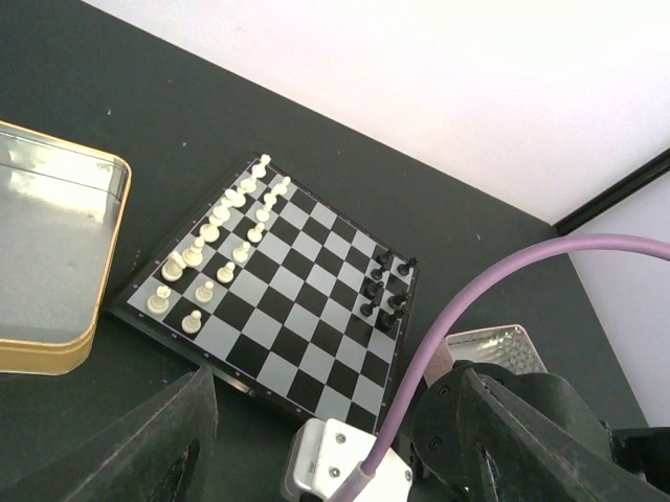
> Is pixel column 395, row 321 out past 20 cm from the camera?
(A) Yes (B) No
(A) Yes
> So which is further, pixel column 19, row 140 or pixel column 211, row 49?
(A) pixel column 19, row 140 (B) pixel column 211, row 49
(B) pixel column 211, row 49
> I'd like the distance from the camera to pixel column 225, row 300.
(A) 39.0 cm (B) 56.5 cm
(A) 39.0 cm
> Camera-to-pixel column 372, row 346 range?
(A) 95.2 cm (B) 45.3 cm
(B) 45.3 cm
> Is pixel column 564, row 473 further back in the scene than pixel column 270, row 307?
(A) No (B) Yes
(A) No
